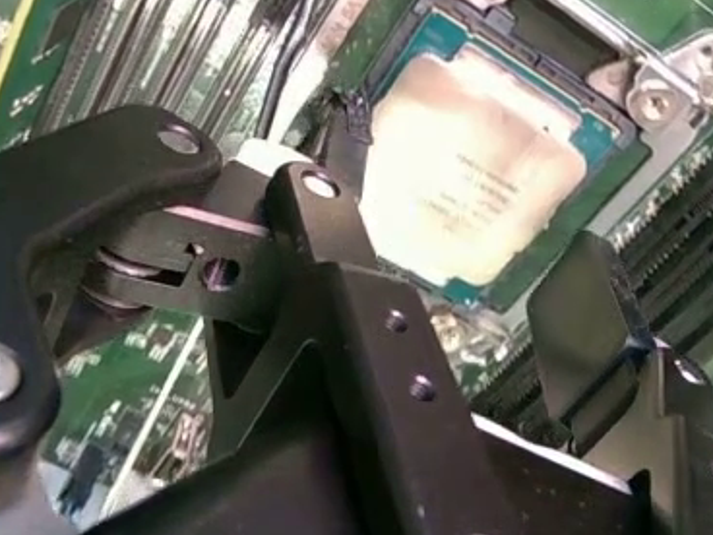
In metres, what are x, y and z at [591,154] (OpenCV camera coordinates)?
(0.048, -0.023, 0.152)

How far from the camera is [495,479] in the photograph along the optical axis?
0.241 ft

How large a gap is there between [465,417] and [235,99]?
9.7 centimetres

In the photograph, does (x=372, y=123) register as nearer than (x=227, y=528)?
No

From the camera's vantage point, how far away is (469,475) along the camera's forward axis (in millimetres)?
72

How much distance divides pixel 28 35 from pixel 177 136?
0.035m

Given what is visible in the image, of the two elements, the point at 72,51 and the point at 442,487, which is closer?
the point at 442,487

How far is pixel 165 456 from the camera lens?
0.219 metres

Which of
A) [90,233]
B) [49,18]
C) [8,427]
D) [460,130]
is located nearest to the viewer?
[8,427]

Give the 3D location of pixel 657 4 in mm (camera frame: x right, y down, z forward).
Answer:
(57, -49, 140)

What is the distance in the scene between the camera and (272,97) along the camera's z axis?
0.155 meters

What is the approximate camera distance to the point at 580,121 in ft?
0.487

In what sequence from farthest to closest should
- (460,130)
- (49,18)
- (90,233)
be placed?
1. (460,130)
2. (49,18)
3. (90,233)

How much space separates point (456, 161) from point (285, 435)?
0.088m

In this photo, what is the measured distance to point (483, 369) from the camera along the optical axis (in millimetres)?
193

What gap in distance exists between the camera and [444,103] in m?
0.146

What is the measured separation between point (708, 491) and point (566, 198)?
0.082 m

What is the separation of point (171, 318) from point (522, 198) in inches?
3.60

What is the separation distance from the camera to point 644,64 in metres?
0.141

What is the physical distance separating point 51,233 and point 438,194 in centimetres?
9.0

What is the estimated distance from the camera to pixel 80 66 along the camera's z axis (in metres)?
0.152

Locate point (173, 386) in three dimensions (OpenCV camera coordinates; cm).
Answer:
(-4.8, 3.1, 20.6)

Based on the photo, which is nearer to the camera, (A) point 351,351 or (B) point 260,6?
(A) point 351,351
